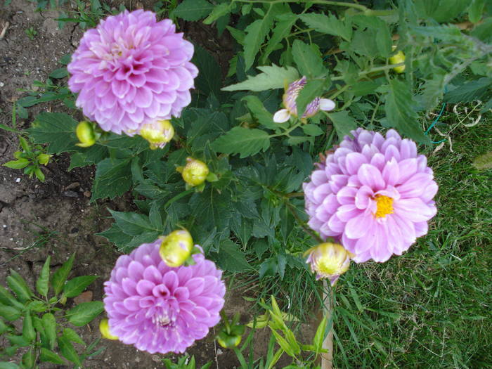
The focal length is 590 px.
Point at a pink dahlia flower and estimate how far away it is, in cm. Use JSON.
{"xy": [372, 195], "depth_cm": 47.7}
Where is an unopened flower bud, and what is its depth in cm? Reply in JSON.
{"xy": [329, 261], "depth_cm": 48.0}
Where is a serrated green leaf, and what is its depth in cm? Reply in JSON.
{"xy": [267, 79], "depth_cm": 50.6}
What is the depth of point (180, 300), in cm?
48.7
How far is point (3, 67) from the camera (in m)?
0.743
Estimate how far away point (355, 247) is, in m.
0.476
